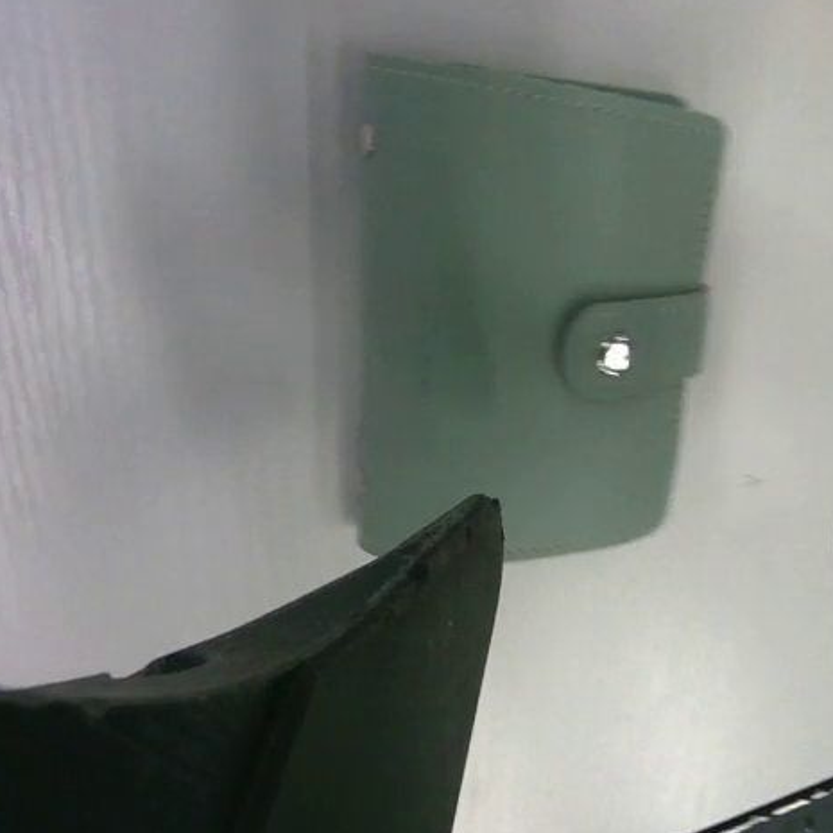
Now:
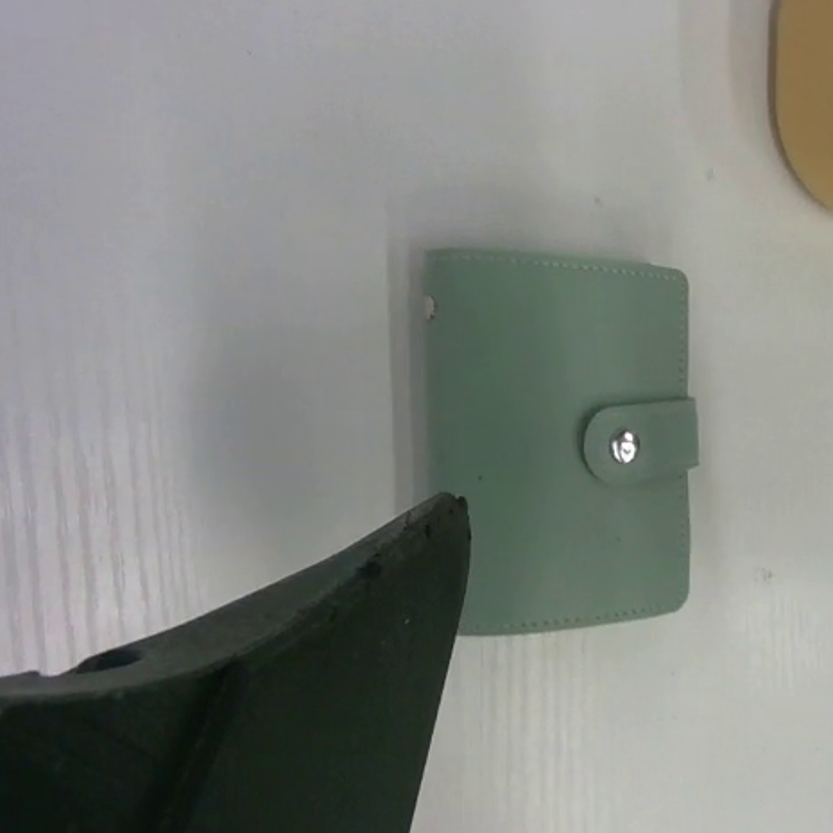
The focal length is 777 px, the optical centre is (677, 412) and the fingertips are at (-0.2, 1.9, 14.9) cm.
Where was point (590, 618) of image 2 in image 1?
[550, 549]
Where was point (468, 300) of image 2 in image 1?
[425, 140]
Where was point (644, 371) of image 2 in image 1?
[649, 254]
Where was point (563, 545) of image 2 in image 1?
[525, 467]
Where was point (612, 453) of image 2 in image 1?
[597, 363]
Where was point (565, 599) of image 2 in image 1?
[523, 528]
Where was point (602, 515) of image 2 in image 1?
[576, 434]
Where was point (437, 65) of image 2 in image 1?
out of view
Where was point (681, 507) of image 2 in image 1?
[670, 423]
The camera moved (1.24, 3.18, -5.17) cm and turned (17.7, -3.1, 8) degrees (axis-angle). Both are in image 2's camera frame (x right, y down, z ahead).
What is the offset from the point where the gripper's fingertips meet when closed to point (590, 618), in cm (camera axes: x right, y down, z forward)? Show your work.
In image 1: (550, 549)
Lens distortion: small
With the camera's turn undone = (550, 549) rotated by (-17.7, 3.1, -8) degrees = (621, 833)
Parallax in y = 833 - 618 = 215 px
Pixels from centre = 833 - 412 = 421 px
Depth = (focal length × move down - pixels from centre × move ahead) / parallax = (777 × 3.18 - 421 × (-5.17)) / 215 = (2470.86 - (-2176.57)) / 215 = 4647.43 / 215 = 21.6 cm
Right of the camera = (x - centre x) × depth / focal length = (590 - 677) × 21.6 / 777 = -2.4 cm
Down from the camera = (y - centre y) × depth / focal length = (618 - 412) × 21.6 / 777 = 5.7 cm
From the fingertips = (right, down, depth) - fingertips = (-2.4, 5.7, 21.6) - (-0.2, 1.9, 14.9) = (-2.2, 3.8, 6.7) cm
Would the fingertips close on that exact spot? no
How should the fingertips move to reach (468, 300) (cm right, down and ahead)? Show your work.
In image 1: (425, 140)
Lens distortion: small
With the camera's turn undone = (425, 140) rotated by (-17.7, 3.1, -8) degrees = (465, 424)
Parallax in y = 424 - 300 = 124 px
Pixels from centre = 424 - 412 = 12 px
Depth = (focal length × move down - pixels from centre × move ahead) / parallax = (777 × 3.18 - 12 × (-5.17)) / 124 = (2470.86 - (-62.04)) / 124 = 2532.9 / 124 = 20.4 cm
Right of the camera = (x - centre x) × depth / focal length = (468 - 677) × 20.4 / 777 = -5.5 cm
Down from the camera = (y - centre y) × depth / focal length = (300 - 412) × 20.4 / 777 = -2.9 cm
From the fingertips = (right, down, depth) - fingertips = (-5.5, -2.9, 20.4) - (-0.2, 1.9, 14.9) = (-5.3, -4.8, 5.5) cm
Would the fingertips close on that exact spot? no
